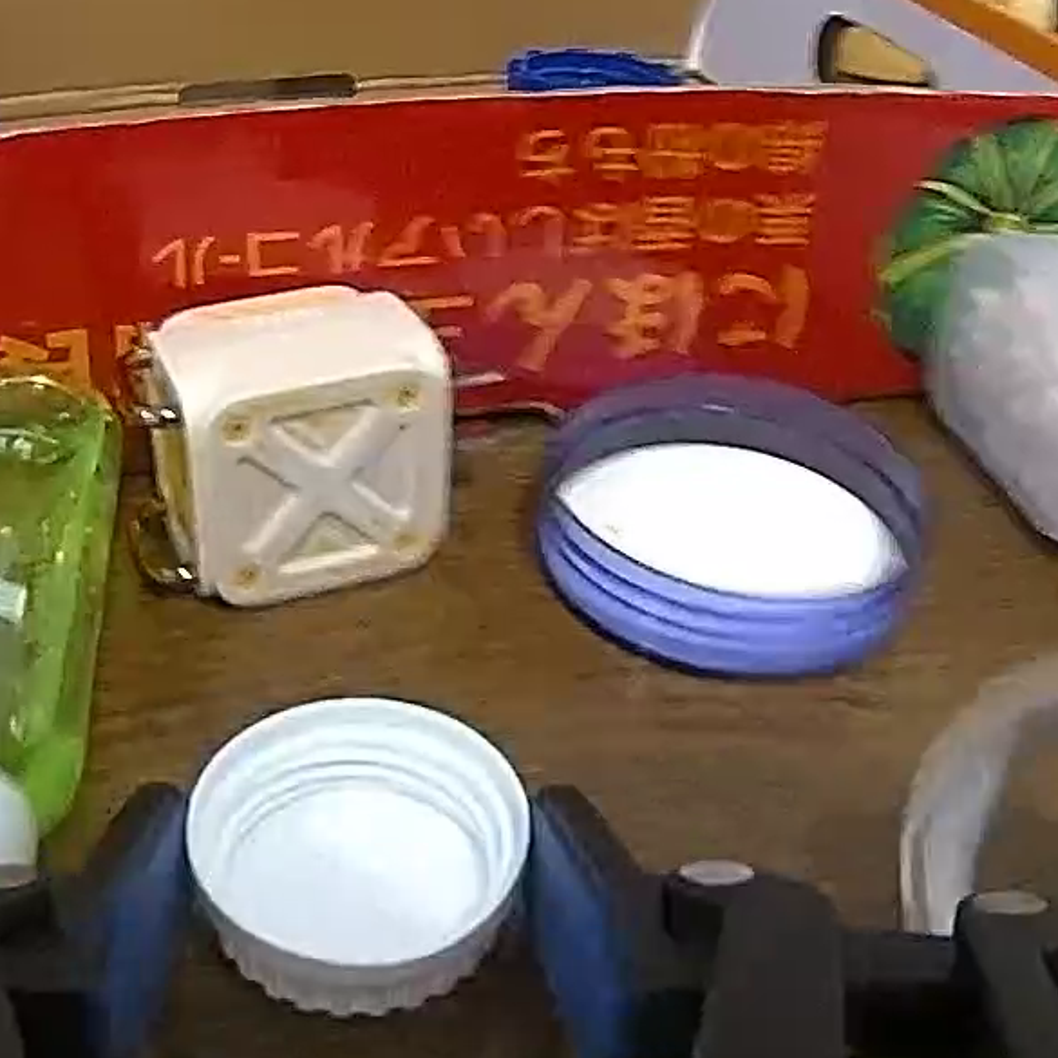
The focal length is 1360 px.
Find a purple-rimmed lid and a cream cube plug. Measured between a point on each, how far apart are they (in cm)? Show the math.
Purple-rimmed lid: at (735, 530), depth ≈ 22.0 cm
Cream cube plug: at (310, 449), depth ≈ 20.3 cm
Gap in the image plane ≈ 7.1 cm
Depth gap = 22.0 − 20.3 = 1.7 cm
Total distance = √(gap in the image plane² + depth gap²) = √(7.1² + 1.7²) = 7.3 cm
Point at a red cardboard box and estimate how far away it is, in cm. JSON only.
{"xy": [371, 183], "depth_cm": 21.9}
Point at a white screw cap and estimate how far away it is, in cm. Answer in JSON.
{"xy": [358, 856], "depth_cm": 14.5}
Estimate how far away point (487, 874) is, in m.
0.141
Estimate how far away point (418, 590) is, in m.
0.220
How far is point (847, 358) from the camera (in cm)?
26.1
